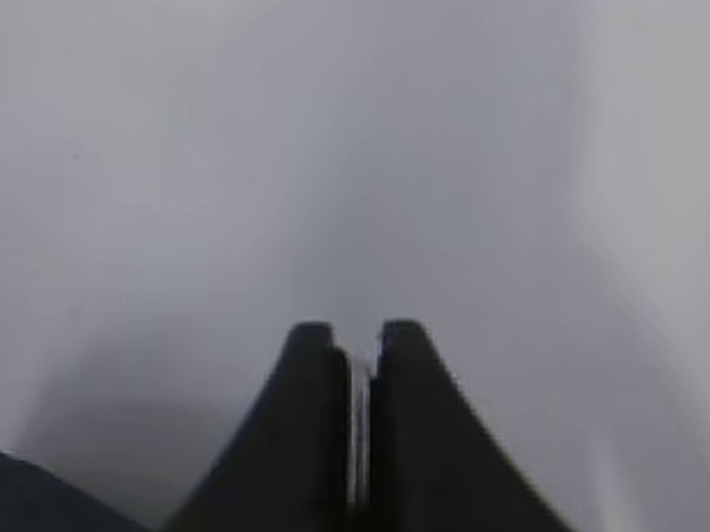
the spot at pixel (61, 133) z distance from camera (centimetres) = 22.9
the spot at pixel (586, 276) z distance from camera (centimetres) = 19.5
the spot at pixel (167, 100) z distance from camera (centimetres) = 22.0
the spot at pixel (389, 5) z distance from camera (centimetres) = 20.1
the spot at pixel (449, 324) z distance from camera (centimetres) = 20.5
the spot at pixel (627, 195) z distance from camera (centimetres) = 19.0
